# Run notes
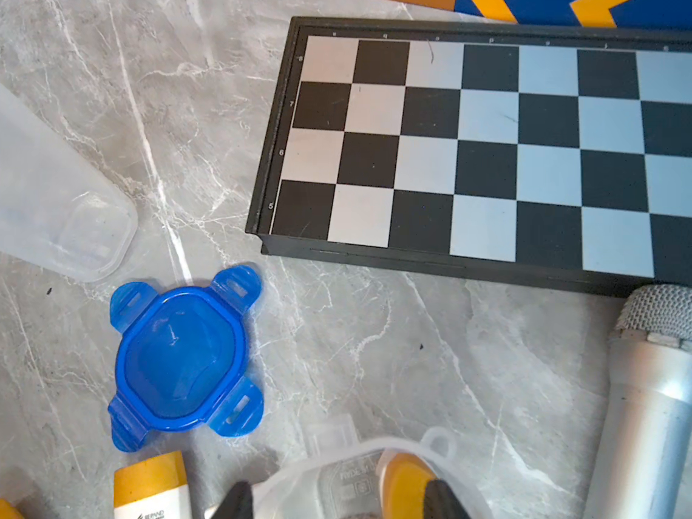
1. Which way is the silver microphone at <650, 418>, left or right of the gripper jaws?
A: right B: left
A: right
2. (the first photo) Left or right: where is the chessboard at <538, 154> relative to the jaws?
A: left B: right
B: right
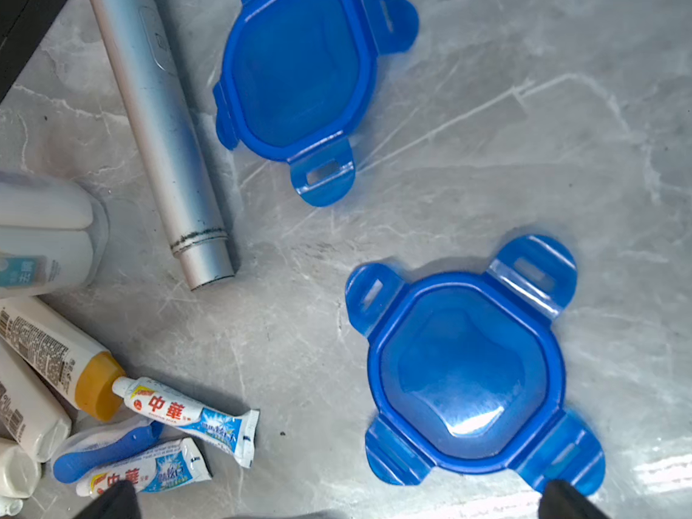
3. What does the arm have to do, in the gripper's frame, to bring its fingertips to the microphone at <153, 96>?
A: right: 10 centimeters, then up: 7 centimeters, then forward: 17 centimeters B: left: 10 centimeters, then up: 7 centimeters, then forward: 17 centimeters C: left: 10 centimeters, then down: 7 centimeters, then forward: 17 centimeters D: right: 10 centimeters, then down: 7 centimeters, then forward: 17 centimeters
B: left: 10 centimeters, then up: 7 centimeters, then forward: 17 centimeters
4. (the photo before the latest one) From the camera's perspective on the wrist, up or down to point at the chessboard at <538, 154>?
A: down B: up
B: up
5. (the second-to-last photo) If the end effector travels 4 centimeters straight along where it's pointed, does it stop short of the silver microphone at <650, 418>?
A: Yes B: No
A: Yes
